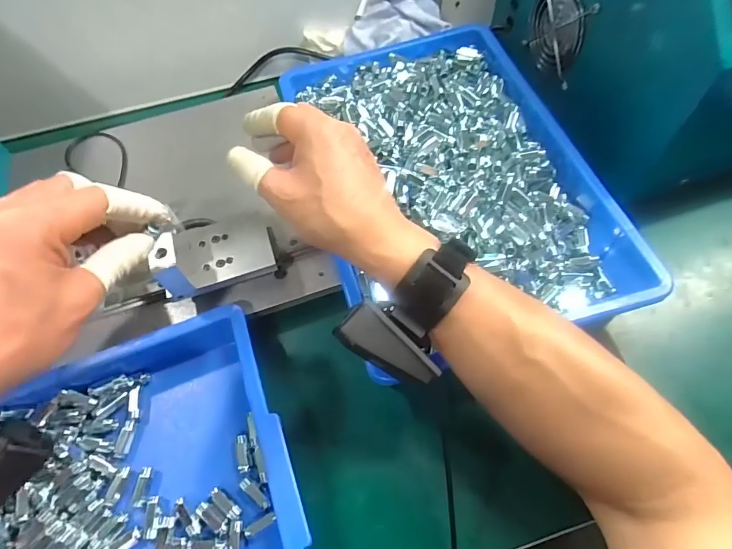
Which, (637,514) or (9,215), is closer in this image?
(9,215)

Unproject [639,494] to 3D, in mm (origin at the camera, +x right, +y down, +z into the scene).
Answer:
(153, 123, 245)

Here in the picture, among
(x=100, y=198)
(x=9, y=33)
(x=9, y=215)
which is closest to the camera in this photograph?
(x=9, y=215)

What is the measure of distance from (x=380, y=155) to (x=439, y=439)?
25.4cm

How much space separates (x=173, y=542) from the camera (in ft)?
1.03

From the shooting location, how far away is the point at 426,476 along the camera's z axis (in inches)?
13.08

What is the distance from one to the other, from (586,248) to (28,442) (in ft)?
1.37

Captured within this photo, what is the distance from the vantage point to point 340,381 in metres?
0.38

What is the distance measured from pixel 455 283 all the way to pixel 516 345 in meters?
0.05

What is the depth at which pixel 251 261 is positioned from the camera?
36.9 cm

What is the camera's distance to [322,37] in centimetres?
52.9

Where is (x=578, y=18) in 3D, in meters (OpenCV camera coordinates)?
(0.199, -0.240, 0.410)

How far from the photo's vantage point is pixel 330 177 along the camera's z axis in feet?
0.92

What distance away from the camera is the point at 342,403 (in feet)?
1.21

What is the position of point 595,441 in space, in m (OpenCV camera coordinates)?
(0.133, 0.096, 0.253)

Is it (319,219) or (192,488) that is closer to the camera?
(319,219)

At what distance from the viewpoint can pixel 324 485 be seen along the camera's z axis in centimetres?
34.0

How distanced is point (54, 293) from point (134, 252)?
5.6 centimetres

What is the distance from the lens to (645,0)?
46.6 cm

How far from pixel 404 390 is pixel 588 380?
15.3cm

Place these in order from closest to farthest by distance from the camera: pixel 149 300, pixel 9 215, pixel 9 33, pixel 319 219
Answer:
pixel 9 215
pixel 319 219
pixel 149 300
pixel 9 33

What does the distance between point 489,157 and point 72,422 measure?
426 millimetres

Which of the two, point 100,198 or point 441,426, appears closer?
point 100,198
